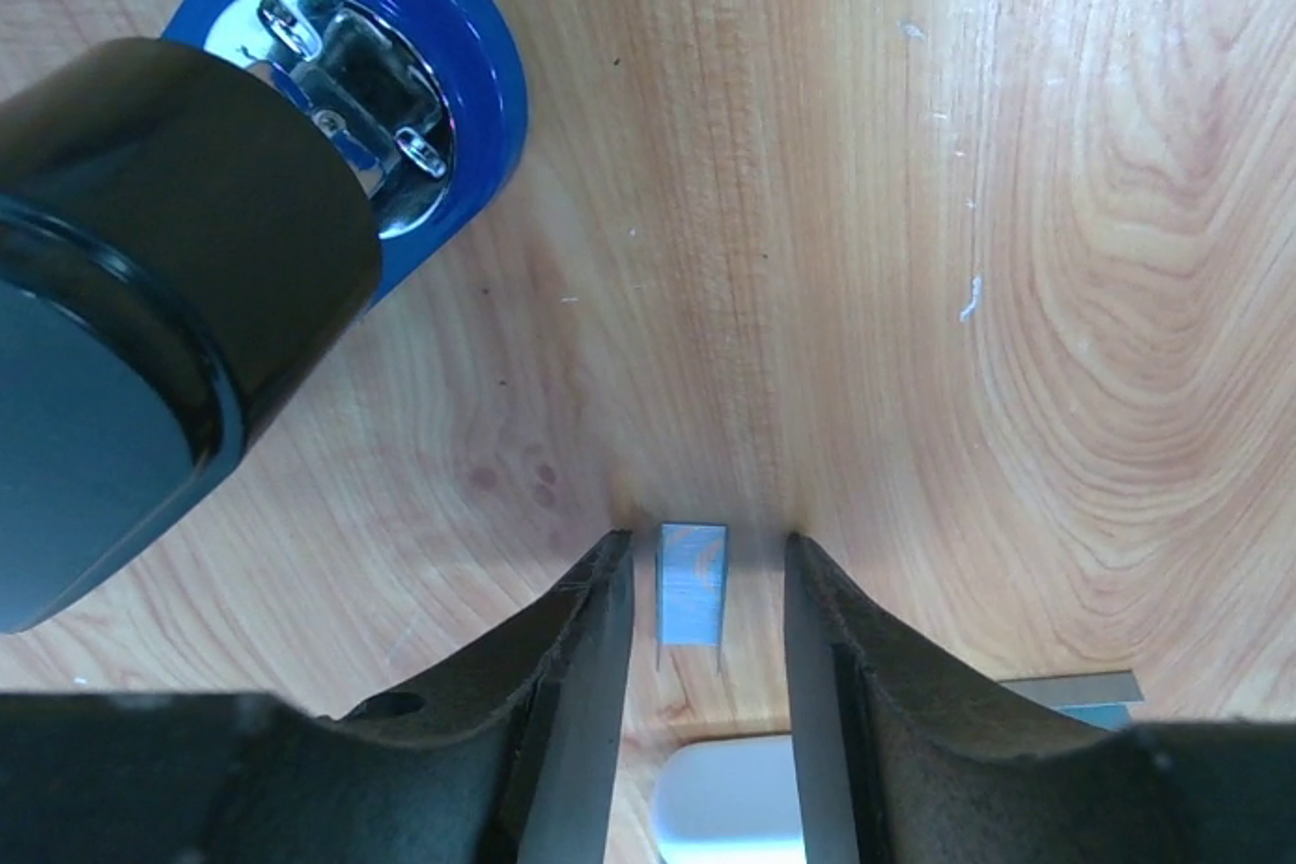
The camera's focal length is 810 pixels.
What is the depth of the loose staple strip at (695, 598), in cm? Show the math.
True span ≈ 1.3 cm
Edges: (658, 598), (725, 598)
Apparent span = 725 − 658 = 67 px
Depth = focal length × true span / apparent span = 810 × 1.3 / 67 = 15.7 cm
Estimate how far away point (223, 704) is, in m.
0.034
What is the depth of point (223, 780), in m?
0.032
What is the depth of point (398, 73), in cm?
8.8
